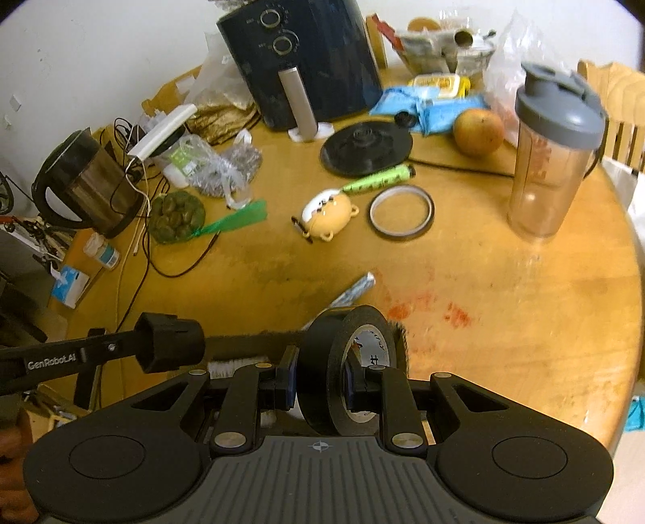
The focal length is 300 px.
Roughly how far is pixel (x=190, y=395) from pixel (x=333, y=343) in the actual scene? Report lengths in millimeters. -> approximately 54 mm
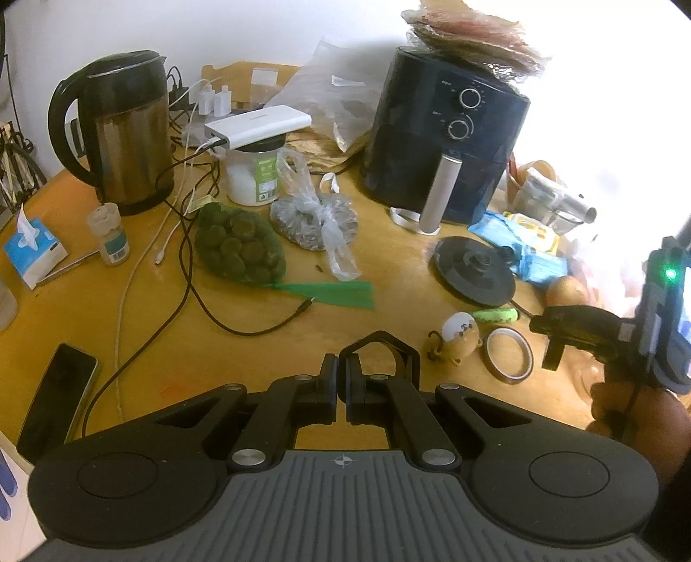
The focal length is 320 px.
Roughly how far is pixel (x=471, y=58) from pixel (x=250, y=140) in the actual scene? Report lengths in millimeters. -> approximately 325 mm
